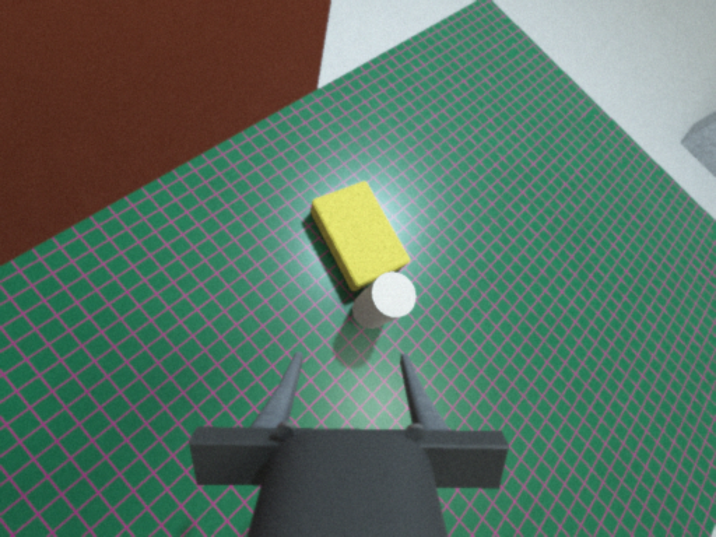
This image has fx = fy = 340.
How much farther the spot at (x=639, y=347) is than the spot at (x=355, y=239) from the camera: eight centimetres.
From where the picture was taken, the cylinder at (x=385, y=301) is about twenty-eight centimetres away.
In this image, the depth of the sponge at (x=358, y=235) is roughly thirty-four centimetres.
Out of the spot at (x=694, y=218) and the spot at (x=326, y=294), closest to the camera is the spot at (x=326, y=294).
